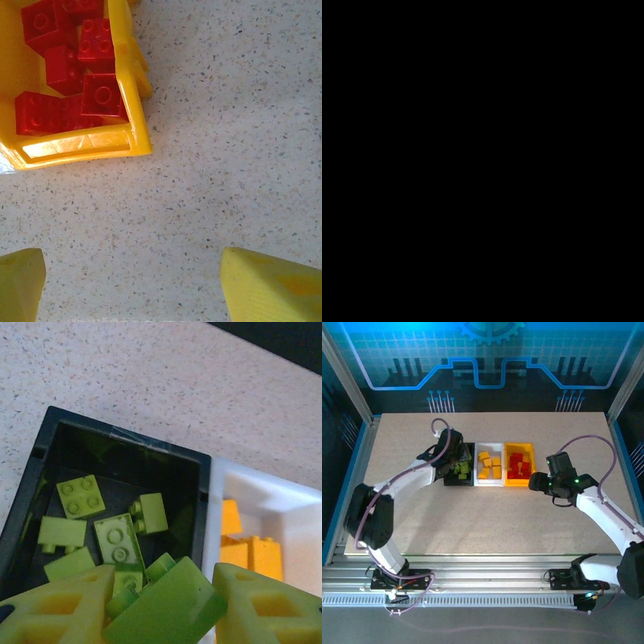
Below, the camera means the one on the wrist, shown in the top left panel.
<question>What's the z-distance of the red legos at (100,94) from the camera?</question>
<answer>196 mm</answer>
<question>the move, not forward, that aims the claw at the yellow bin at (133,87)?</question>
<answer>2 mm to the right, then 44 mm up</answer>
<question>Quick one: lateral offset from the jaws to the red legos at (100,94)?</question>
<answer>23 mm to the left</answer>
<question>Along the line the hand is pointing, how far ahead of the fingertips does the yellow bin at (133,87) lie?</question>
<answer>92 mm</answer>
